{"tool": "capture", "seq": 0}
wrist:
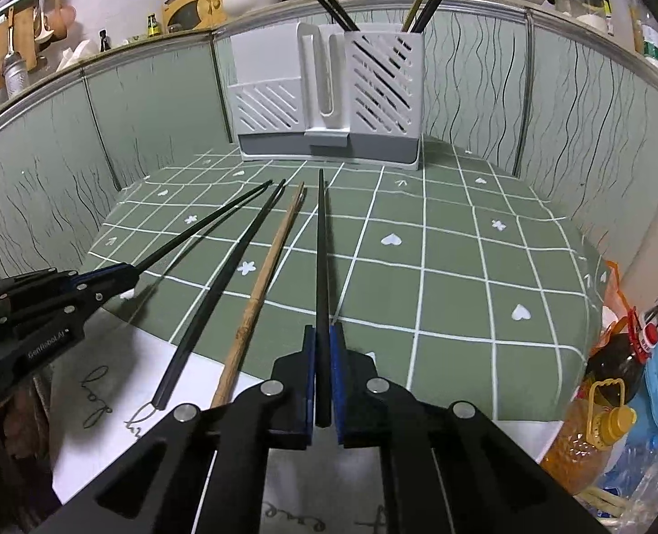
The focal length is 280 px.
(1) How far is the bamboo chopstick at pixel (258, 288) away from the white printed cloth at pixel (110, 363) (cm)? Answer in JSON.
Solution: {"answer_cm": 12.1}
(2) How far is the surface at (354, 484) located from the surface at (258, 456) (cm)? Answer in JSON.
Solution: {"answer_cm": 6.9}
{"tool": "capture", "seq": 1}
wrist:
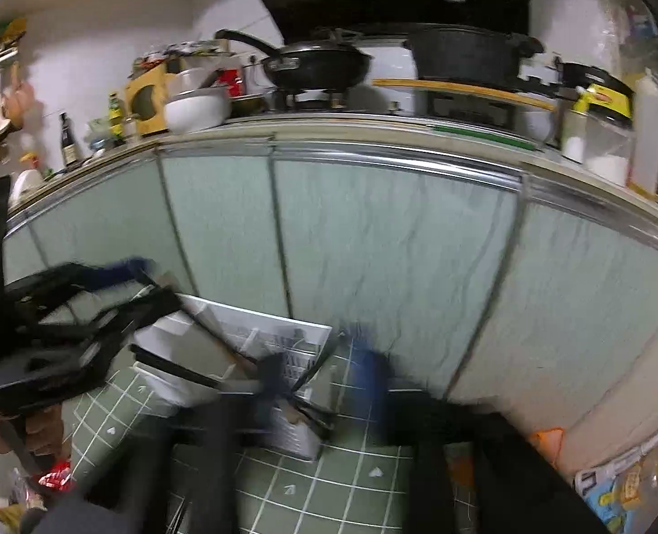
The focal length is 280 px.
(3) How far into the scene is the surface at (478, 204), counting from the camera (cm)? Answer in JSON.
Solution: {"answer_cm": 37.1}
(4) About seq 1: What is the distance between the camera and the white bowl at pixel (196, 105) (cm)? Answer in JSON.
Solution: {"answer_cm": 55.0}
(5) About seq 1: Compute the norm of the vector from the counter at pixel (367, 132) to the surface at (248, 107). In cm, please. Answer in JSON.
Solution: {"answer_cm": 53.4}
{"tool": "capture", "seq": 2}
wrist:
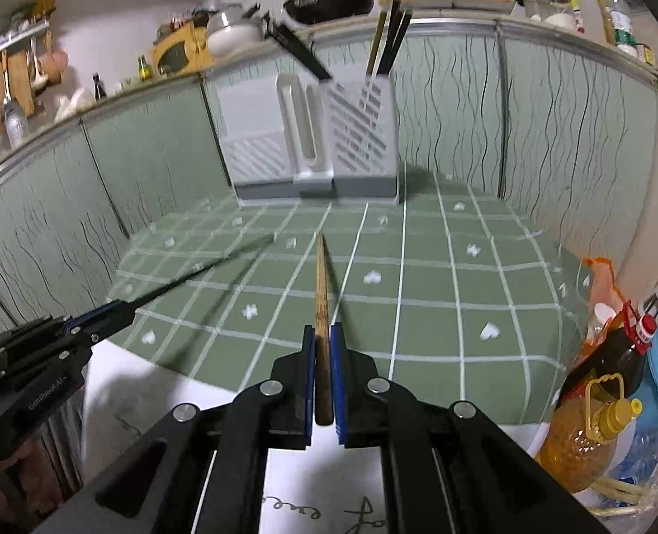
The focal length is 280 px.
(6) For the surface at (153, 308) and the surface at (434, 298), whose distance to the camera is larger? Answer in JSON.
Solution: {"answer": "surface at (153, 308)"}
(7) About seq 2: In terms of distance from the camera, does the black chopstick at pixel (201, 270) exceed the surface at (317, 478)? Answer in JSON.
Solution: {"answer": true}
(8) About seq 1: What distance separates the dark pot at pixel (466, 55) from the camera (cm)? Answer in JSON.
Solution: {"answer_cm": 40.4}
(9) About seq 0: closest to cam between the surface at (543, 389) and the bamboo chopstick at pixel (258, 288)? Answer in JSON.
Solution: {"answer": "surface at (543, 389)"}
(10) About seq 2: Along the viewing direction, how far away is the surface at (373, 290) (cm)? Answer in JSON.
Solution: {"answer_cm": 23.0}
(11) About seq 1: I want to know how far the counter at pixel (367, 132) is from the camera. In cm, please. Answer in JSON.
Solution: {"answer_cm": 40.0}
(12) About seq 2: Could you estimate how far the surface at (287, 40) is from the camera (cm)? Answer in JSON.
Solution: {"answer_cm": 21.9}
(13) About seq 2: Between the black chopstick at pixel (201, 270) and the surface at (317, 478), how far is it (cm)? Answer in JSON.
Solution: {"answer_cm": 24.2}
